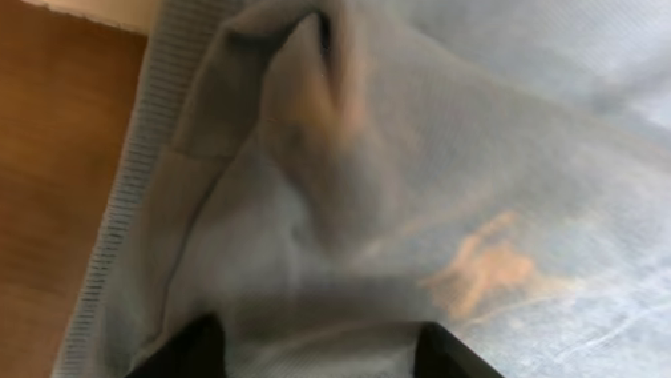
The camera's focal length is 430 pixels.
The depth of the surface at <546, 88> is 3.7 inches.
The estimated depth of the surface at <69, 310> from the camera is 3.6 inches.
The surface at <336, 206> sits 3.5 inches from the camera.
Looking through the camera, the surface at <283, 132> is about 3.4 inches away.
